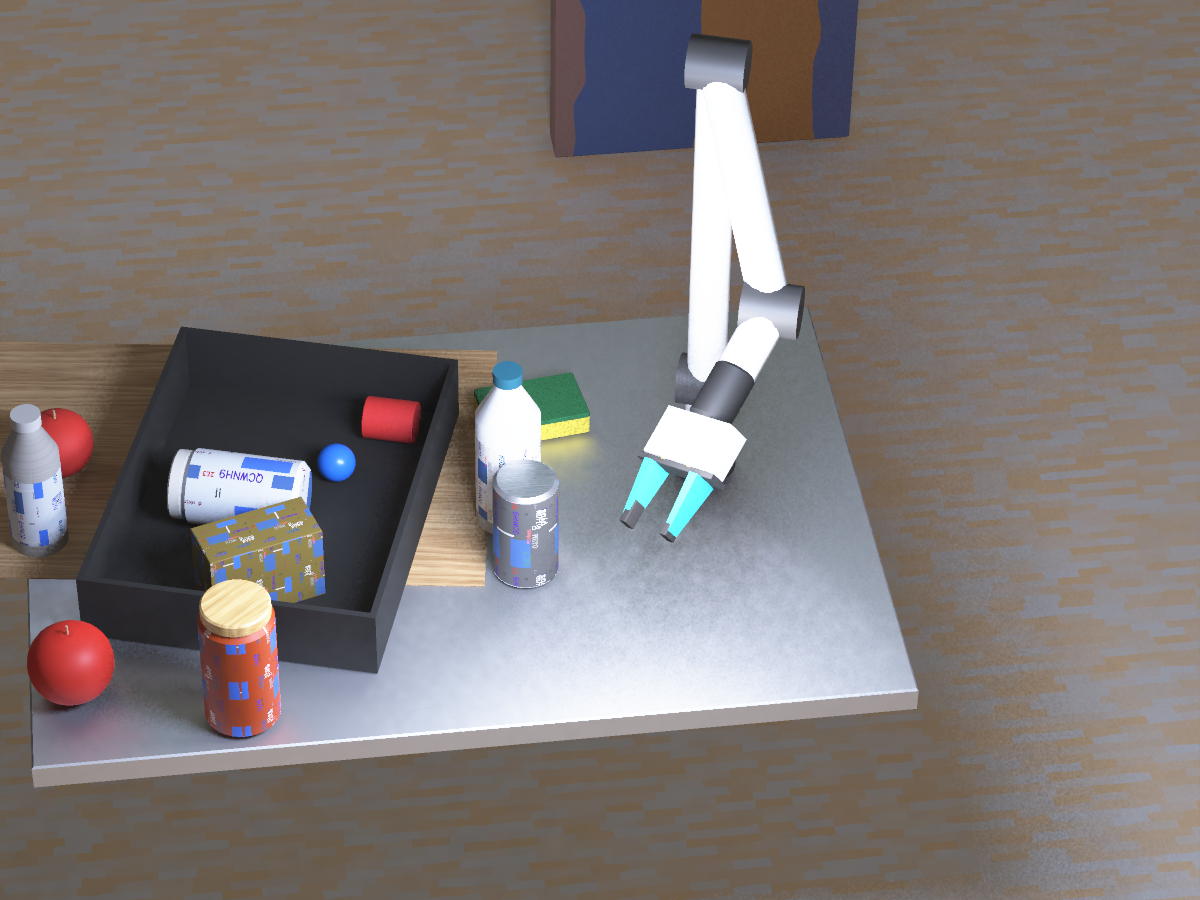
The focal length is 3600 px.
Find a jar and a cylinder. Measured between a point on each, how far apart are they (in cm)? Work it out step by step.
Jar: pixel (231, 484), depth ≈ 363.6 cm
Cylinder: pixel (391, 419), depth ≈ 376.4 cm
Difference in the image plane ≈ 16.8 cm
Depth difference = 376.4 - 363.6 = 12.8 cm
Distance = √(difference in the image plane² + depth difference²) = √(16.8² + 12.8²) = 21.1 cm
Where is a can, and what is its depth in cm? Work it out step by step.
Pixel: (525, 523)
Edges: (525, 460), (525, 587)
Size in pixels = 587 - 460 = 127 px
Actual size ≈ 13.2 cm
Depth = focal length · actual size / size in pixels = 3600 · 13.2 / 127 = 374.2 cm
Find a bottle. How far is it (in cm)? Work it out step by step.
Pixel: (503, 433)
Edges: (475, 447), (540, 447)
Size in pixels = 540 - 475 = 65 px
Actual size ≈ 6.5 cm
Depth = focal length · actual size / size in pixels = 3600 · 6.5 / 65 = 360.0 cm
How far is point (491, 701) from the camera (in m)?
3.511
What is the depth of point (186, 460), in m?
3.657
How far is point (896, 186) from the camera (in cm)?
520.7
